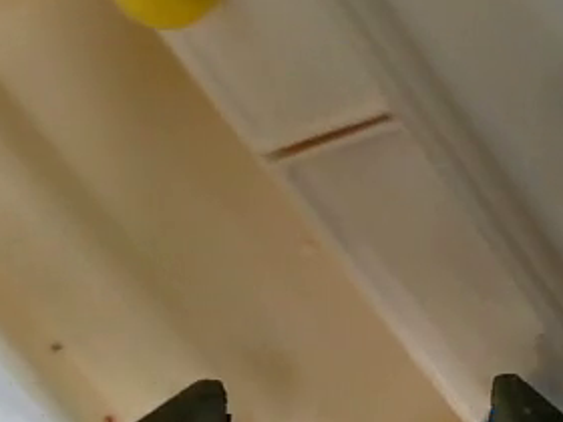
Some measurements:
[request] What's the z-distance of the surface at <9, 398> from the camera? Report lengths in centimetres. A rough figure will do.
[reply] 24 centimetres.
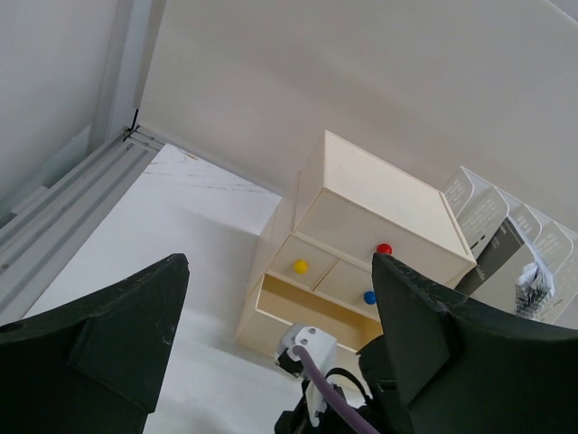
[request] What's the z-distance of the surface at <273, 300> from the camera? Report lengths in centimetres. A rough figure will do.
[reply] 56 centimetres.
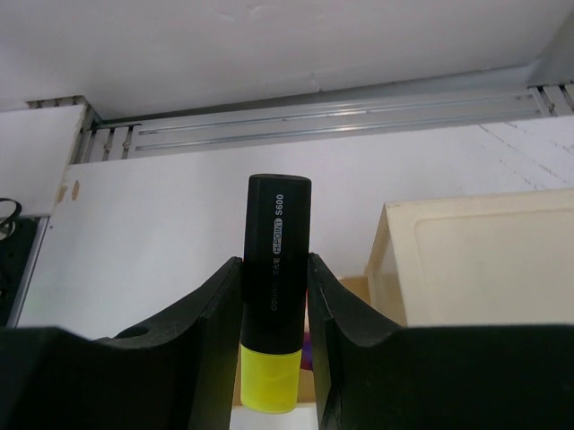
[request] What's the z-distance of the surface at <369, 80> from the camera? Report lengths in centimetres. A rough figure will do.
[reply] 57 centimetres.
